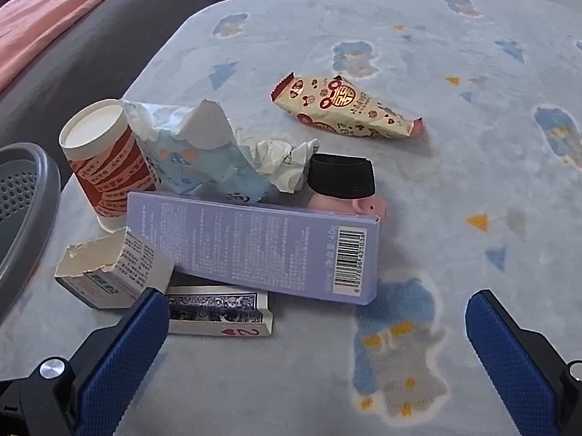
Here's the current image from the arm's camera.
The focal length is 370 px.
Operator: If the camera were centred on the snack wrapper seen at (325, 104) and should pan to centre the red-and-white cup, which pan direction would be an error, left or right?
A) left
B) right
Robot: B
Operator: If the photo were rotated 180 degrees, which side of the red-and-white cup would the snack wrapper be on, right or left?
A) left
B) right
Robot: A
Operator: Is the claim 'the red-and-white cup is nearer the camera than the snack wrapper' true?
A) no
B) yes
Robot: B
